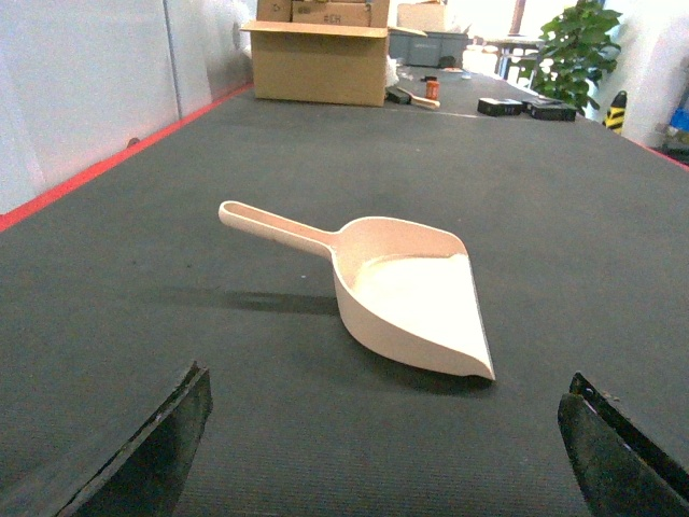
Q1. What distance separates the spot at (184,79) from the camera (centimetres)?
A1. Roughly 131.1 centimetres.

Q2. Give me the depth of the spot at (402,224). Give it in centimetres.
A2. Close to 56.8 centimetres.

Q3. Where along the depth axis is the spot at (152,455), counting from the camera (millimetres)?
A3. Looks like 77 millimetres.

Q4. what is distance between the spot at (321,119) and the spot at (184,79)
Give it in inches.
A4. roughly 17.1 inches

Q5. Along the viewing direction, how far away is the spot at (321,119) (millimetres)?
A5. Looks like 1427 millimetres.

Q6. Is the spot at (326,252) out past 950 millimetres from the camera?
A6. no

